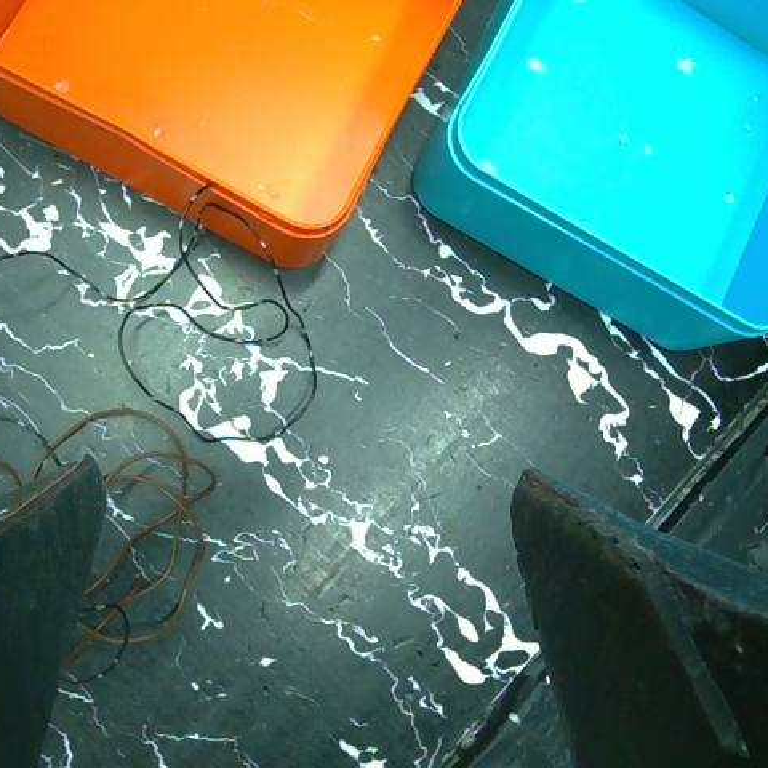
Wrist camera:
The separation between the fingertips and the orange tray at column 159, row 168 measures 19cm.
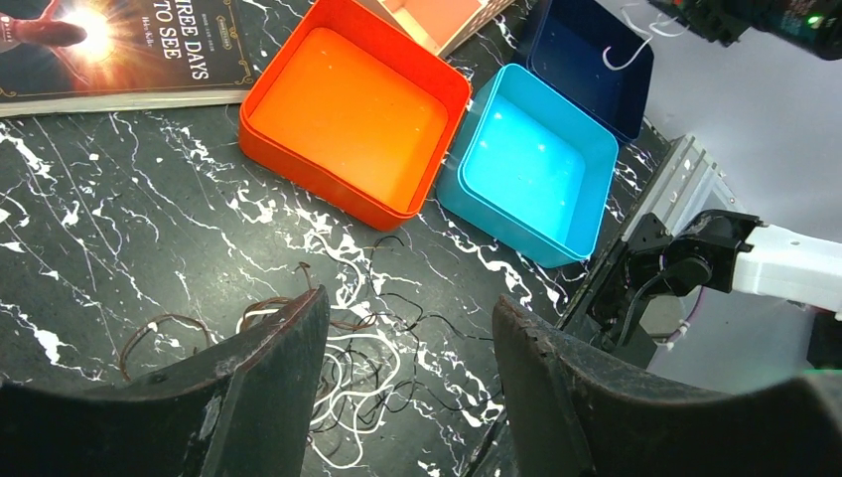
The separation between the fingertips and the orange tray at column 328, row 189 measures 28cm.
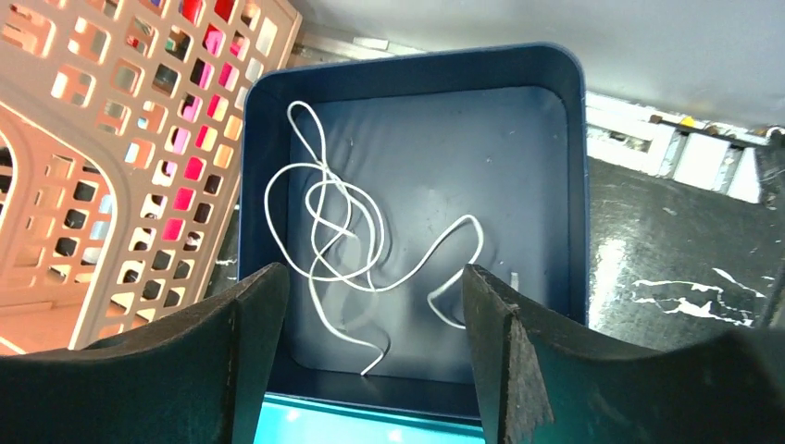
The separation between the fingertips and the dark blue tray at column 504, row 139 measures 14cm.
